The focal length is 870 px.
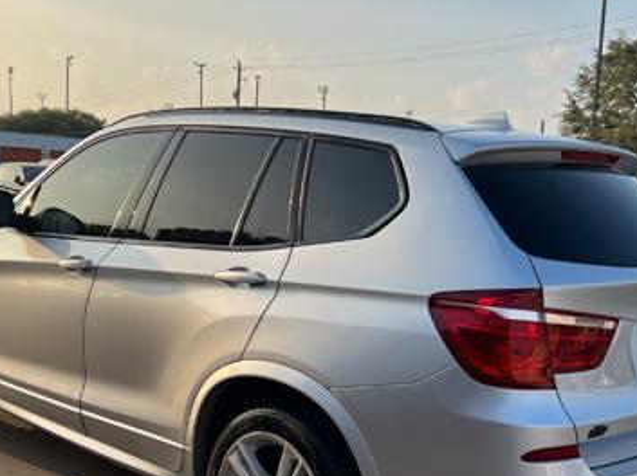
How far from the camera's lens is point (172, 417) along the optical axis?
331cm

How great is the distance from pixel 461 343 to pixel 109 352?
66.1 inches

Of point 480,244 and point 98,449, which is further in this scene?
point 98,449

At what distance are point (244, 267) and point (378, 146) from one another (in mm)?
642

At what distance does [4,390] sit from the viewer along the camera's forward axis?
4.23 metres

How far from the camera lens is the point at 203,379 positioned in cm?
316

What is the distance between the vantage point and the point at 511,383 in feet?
8.19

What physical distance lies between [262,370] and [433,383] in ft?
2.13

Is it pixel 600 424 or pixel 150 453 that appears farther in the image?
pixel 150 453

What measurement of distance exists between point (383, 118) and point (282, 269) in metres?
0.69

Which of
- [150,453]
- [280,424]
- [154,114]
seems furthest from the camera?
[154,114]

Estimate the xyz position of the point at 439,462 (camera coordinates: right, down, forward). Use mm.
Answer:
(357, 663, 2536)

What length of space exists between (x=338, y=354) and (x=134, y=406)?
1.13 m

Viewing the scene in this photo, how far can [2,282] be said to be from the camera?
4.28 metres

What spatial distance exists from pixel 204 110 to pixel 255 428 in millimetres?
1486

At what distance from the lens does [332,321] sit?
9.11 ft

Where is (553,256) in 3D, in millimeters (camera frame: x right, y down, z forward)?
(724, 59, 2672)

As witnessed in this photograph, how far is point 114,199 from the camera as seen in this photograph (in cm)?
392

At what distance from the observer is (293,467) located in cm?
292

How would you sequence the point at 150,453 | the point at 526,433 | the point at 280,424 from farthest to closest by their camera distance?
the point at 150,453 > the point at 280,424 > the point at 526,433

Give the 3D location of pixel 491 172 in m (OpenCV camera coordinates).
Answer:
(0.58, -0.22, 2.91)

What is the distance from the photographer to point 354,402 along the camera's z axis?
8.79ft

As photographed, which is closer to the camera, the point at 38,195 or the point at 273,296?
the point at 273,296
